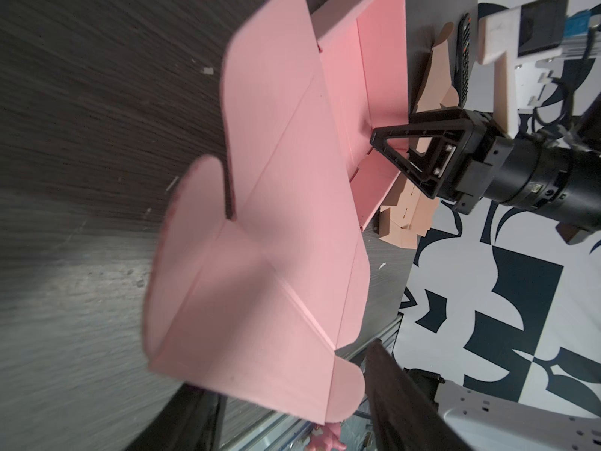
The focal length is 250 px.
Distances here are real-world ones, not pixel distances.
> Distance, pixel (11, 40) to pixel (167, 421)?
12cm or so.
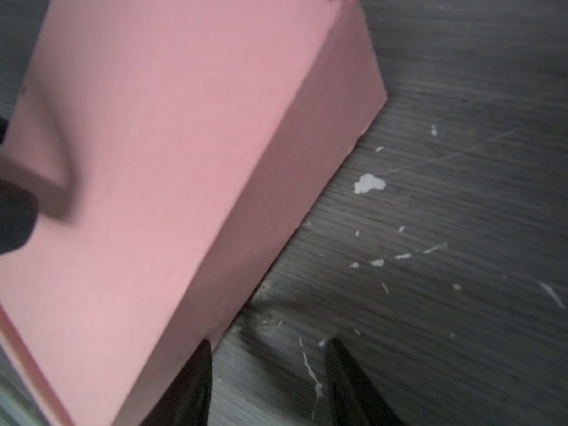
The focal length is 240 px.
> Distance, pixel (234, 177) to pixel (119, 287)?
5cm or so.
